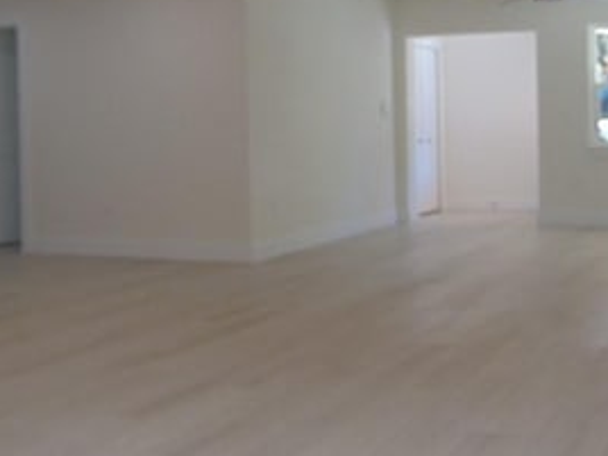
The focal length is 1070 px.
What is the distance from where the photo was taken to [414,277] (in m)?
7.54

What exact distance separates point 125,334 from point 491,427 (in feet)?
7.53

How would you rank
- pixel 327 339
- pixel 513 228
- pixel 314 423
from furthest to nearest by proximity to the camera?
pixel 513 228, pixel 327 339, pixel 314 423

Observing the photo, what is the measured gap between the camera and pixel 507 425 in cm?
394

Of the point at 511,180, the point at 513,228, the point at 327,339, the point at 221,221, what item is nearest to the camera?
the point at 327,339

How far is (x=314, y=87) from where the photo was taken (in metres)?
9.48

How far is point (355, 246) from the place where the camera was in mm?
9412

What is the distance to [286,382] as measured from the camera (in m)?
4.56

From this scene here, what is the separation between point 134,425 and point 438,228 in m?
7.28

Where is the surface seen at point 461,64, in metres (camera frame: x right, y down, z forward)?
(1.88, -1.97, 13.01)

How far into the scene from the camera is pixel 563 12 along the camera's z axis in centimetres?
1072

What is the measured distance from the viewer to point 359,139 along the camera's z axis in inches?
416

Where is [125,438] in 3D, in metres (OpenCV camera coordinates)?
(-0.62, 0.72, 3.73)

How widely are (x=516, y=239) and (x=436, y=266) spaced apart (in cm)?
197

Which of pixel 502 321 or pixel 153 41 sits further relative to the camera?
pixel 153 41

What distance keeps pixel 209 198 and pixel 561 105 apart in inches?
164

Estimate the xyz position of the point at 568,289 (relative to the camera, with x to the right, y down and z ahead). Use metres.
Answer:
(1.64, 0.37, 6.98)

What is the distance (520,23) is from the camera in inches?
427

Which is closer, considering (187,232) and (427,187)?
(187,232)

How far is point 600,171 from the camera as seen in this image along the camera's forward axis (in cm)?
1084

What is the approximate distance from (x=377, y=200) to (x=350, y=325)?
5.30m

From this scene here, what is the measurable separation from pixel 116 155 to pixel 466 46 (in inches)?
226

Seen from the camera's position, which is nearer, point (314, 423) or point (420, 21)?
point (314, 423)
